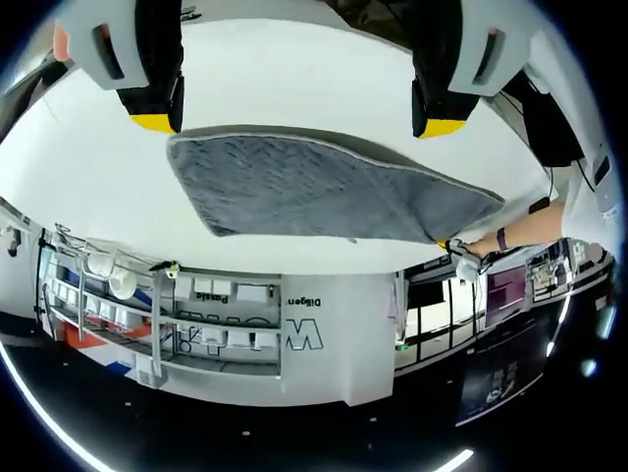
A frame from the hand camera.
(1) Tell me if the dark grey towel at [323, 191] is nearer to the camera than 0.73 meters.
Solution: yes
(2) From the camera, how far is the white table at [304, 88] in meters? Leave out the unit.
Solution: 0.158
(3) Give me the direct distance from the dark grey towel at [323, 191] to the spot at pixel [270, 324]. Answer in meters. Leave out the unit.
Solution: 2.676
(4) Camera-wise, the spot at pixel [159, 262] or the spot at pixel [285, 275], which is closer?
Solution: spot at pixel [159, 262]
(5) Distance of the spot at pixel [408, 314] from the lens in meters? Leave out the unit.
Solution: 3.356
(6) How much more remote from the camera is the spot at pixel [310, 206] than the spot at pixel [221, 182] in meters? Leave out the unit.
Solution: 0.084
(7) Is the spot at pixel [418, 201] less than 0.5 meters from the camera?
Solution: yes
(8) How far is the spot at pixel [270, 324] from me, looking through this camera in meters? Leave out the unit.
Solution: 2.569
